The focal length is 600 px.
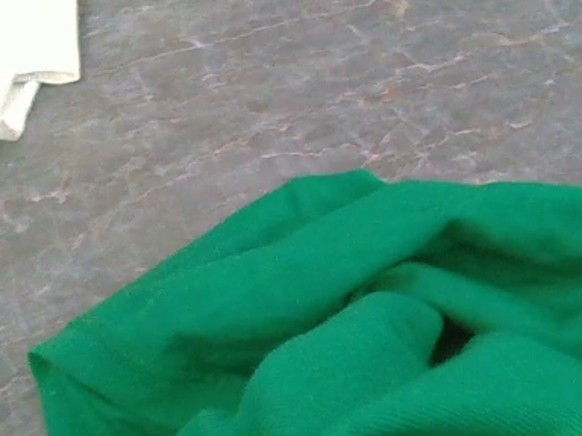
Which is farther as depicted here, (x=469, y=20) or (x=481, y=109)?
(x=469, y=20)

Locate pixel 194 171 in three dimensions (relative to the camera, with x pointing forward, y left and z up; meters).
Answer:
(0.322, 0.052, 0.025)

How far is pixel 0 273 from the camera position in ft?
0.946

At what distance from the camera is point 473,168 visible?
12.52 inches

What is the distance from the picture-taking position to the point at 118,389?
20.1 centimetres

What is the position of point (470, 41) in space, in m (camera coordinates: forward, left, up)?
(0.379, -0.113, 0.111)

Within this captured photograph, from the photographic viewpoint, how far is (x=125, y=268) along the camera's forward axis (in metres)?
0.287

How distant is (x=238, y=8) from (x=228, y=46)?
40 millimetres

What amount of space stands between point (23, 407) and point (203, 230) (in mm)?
114

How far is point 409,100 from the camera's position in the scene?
0.349 m

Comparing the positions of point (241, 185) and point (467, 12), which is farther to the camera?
point (467, 12)

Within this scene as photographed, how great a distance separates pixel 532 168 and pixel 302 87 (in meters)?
0.139

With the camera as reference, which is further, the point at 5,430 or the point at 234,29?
the point at 234,29

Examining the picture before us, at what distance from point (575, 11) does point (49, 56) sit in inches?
13.24

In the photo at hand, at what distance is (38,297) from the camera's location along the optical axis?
0.279m

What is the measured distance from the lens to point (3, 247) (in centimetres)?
29.7

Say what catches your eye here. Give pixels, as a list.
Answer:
- green shirt (497, 333)

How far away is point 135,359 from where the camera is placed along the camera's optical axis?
0.199 metres
